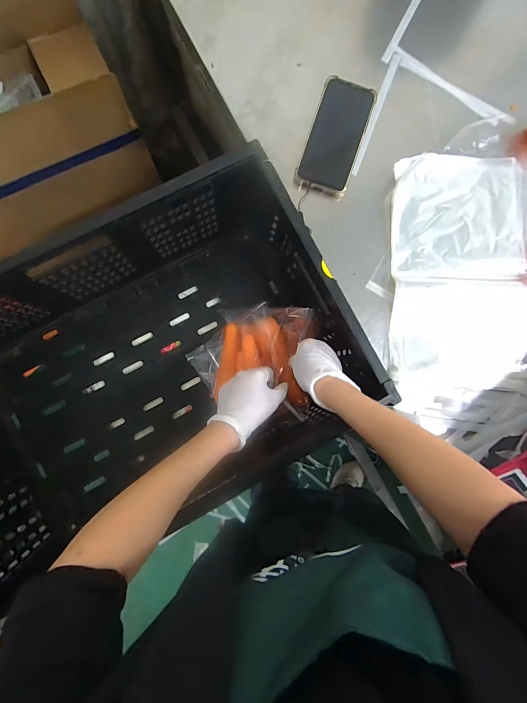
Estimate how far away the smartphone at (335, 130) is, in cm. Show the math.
Edge pixels: (353, 83), (316, 191)
Actual size across the view ≈ 16.8 cm
Size in the image = √((353 − 316)² + (191 − 83)²) = 114 px
Focal length ≈ 330 px
Distance = focal length × actual size / size in the image = 330 × 16.8 / 114 = 48.6 cm
